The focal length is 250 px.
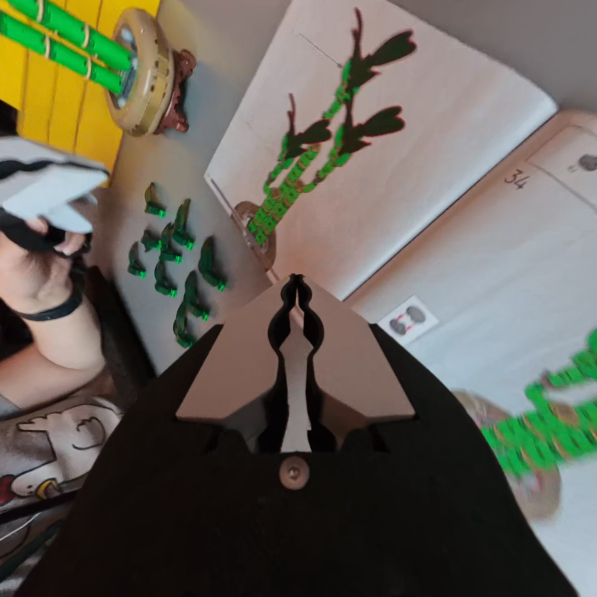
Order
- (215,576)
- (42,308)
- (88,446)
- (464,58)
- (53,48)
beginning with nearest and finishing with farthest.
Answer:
(215,576) < (464,58) < (53,48) < (42,308) < (88,446)

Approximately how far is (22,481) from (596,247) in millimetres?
567

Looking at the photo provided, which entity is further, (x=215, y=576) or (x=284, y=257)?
(x=284, y=257)

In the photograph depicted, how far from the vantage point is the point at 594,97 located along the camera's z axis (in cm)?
10.5

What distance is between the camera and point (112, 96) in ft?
0.84

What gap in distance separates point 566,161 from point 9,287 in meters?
0.41

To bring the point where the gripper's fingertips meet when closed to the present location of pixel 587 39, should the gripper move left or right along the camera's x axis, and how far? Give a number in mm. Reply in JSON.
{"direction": "right", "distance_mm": 123}

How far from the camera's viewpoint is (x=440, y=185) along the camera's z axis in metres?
0.14

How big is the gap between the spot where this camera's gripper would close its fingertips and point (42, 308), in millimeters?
313

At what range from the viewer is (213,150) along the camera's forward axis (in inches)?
9.85

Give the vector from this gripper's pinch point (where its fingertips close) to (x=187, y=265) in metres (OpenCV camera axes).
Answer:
(-0.126, -0.024, 0.134)

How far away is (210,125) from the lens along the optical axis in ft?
0.82

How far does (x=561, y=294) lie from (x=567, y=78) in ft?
0.31

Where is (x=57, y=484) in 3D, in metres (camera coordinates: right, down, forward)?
(-0.309, 0.239, 0.322)

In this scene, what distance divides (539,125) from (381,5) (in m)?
0.12

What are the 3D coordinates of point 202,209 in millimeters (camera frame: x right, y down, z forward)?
(-102, -95, 266)

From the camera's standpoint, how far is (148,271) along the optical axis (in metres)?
0.34

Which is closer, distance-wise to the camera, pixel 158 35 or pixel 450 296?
pixel 450 296

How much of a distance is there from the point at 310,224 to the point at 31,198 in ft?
0.62

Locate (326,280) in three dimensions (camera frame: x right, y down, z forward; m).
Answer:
(0.020, -0.013, 0.182)

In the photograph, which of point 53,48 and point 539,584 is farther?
point 53,48

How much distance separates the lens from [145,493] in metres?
0.05

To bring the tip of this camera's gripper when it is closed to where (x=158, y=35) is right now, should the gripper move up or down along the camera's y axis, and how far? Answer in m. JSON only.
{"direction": "up", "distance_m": 0.214}

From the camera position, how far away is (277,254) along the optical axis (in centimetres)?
20.7

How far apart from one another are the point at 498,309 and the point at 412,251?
0.172 ft

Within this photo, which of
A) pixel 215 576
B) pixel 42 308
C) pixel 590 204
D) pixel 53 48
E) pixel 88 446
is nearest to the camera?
pixel 215 576

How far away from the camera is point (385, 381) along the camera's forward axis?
0.07 meters
